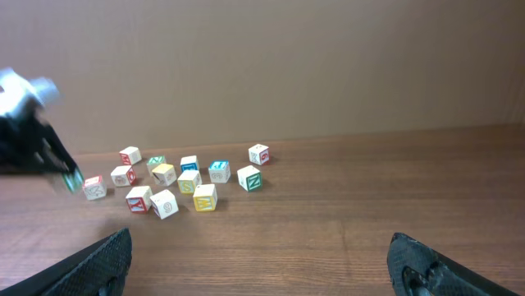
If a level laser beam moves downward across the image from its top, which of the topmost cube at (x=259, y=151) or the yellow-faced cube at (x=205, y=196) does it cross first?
the topmost cube

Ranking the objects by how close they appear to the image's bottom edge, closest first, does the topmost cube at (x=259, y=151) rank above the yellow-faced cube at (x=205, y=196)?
no

